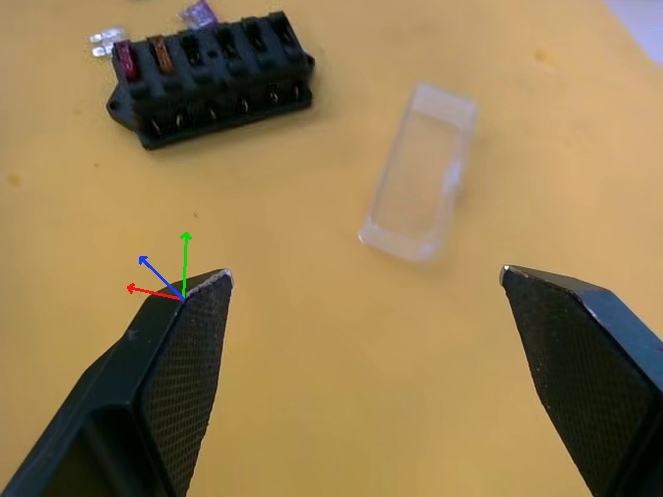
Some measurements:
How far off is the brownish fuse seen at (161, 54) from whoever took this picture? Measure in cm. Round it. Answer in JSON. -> {"answer_cm": 19}
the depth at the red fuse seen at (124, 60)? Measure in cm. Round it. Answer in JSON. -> {"answer_cm": 19}
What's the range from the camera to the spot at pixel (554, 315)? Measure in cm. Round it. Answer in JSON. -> {"answer_cm": 8}
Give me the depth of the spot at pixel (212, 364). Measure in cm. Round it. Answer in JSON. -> {"answer_cm": 9}
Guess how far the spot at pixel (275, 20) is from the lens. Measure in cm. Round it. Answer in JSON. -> {"answer_cm": 21}
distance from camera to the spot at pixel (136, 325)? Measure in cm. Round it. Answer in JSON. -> {"answer_cm": 7}
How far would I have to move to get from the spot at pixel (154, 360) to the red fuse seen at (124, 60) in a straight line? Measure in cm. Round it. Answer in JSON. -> {"answer_cm": 17}
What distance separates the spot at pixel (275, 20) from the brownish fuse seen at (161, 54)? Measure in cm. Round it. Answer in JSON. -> {"answer_cm": 6}
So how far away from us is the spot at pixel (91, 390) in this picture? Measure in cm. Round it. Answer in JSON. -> {"answer_cm": 6}
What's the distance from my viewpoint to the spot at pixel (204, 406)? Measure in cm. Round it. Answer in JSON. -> {"answer_cm": 8}
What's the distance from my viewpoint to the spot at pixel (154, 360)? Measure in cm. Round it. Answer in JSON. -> {"answer_cm": 6}
